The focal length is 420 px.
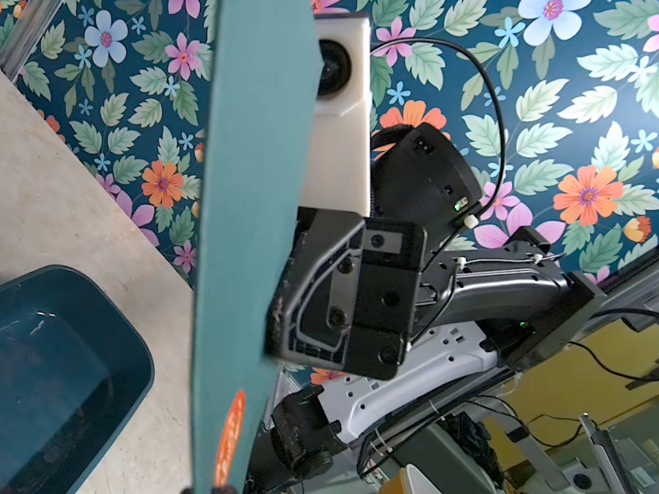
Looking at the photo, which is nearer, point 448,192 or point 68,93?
point 448,192

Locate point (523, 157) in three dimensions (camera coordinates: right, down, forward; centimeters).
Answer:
(28.3, -12.8, 76.2)

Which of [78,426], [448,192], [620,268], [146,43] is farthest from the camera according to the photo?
[620,268]

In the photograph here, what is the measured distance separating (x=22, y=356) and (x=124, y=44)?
58.8 cm

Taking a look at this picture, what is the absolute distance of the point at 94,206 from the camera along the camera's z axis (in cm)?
67.0

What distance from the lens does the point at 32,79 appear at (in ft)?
2.405

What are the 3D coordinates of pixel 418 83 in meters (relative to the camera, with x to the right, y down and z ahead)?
(0.128, -0.241, 0.742)

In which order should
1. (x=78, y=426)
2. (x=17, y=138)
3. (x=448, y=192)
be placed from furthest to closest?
(x=17, y=138), (x=78, y=426), (x=448, y=192)

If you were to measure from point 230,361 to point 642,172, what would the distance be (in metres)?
0.824

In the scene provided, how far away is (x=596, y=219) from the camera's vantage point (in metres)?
0.780

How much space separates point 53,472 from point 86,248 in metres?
0.337

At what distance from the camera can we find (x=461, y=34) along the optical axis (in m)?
0.723

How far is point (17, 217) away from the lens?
481 mm

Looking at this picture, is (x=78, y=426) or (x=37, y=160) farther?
(x=37, y=160)

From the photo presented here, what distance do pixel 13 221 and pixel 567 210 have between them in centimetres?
82.4

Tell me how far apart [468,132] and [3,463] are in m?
0.750

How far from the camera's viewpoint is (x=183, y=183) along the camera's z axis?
30.79 inches

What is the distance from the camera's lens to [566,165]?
762 millimetres

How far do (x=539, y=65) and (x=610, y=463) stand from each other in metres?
0.542

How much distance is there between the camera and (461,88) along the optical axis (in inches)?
29.29

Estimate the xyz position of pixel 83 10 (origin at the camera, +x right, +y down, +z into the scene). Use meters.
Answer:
(-0.454, -0.416, 0.708)

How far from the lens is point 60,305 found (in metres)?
0.424

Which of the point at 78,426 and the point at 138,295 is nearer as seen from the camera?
the point at 78,426
